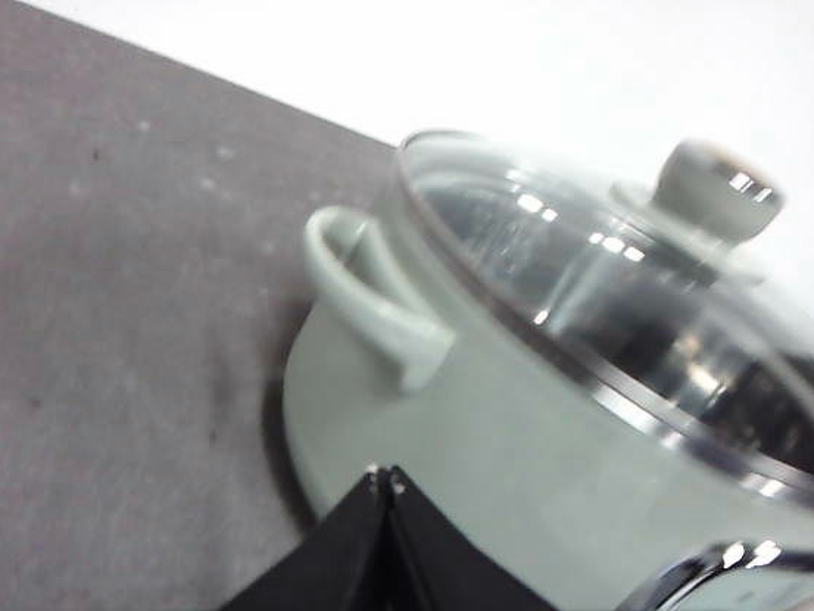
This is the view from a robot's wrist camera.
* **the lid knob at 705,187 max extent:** 1.8 in
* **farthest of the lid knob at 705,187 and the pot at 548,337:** the lid knob
